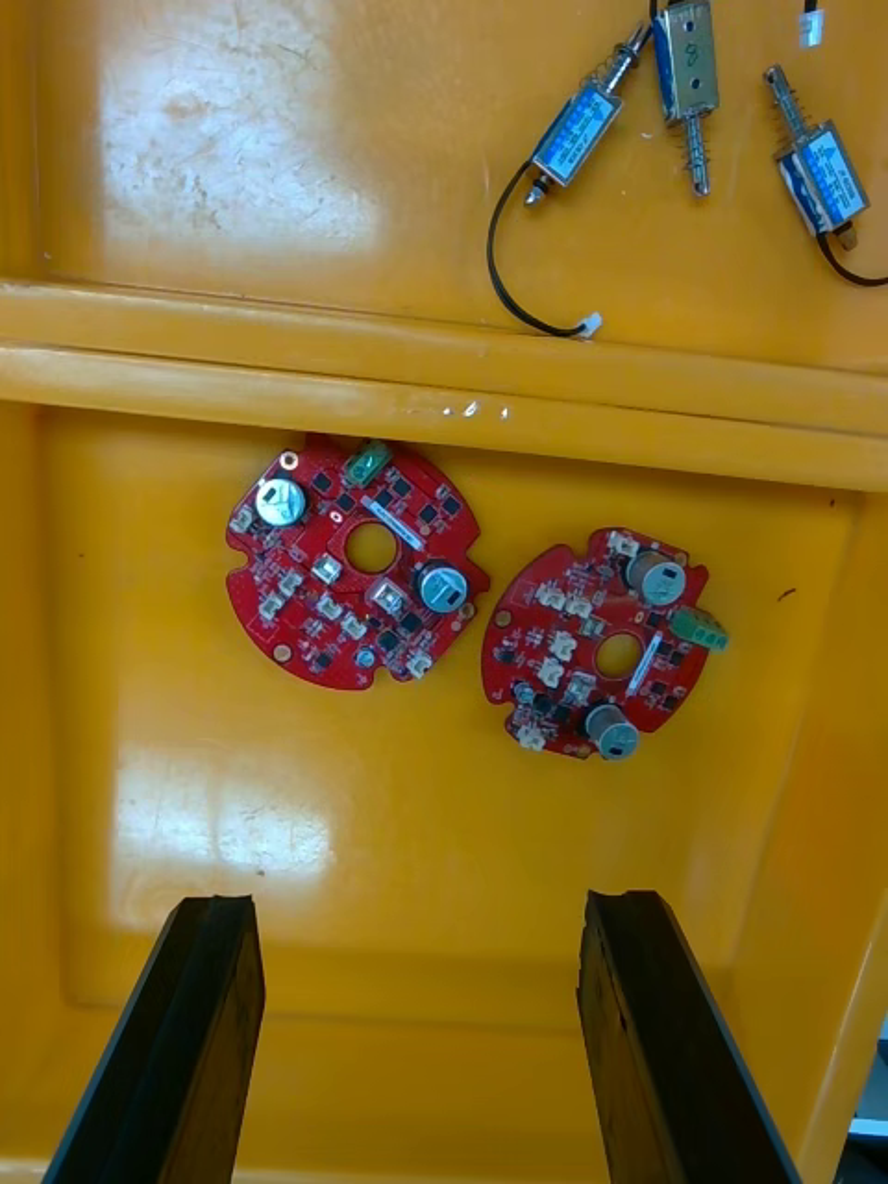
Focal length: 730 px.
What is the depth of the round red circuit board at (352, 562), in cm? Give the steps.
Actual size: about 9.0 cm
Edges: (257, 481), (448, 644)
Apparent size = sqrt((448 - 257)^2 + (644 - 481)^2) = 251 px
Distance = focal length * actual size / apparent size = 730 * 9.0 / 251 = 26.2 cm
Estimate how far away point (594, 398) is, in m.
0.20
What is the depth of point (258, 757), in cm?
29.3
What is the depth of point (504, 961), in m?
0.32
